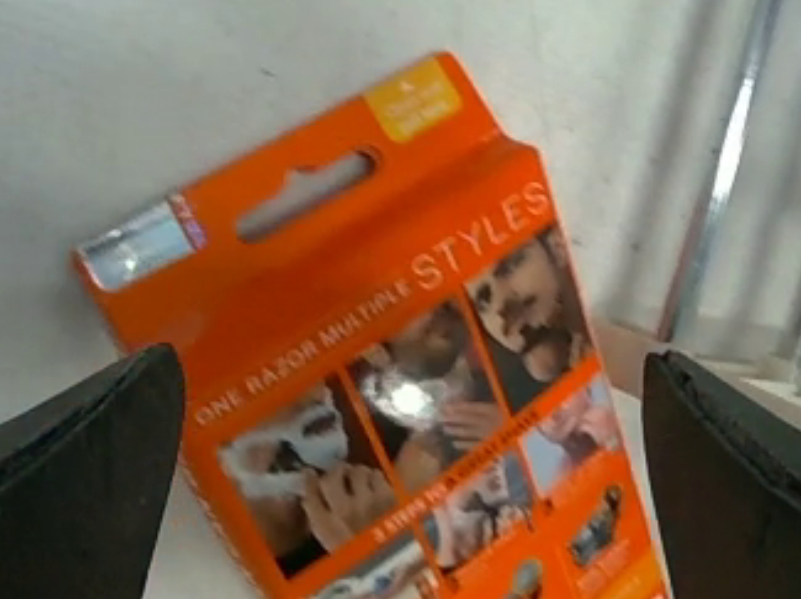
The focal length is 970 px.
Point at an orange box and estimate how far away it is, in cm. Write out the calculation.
Location: (407, 459)
Endpoints: (234, 556), (597, 363)
Size in the image = sqrt((597 - 234)**2 + (556 - 363)**2) = 411 px
Real size ~ 10.1 cm
Depth = focal length * real size / size in the image = 970 * 10.1 / 411 = 23.8 cm
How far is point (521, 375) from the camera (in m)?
0.23
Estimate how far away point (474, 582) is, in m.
0.24
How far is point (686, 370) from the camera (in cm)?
13.1
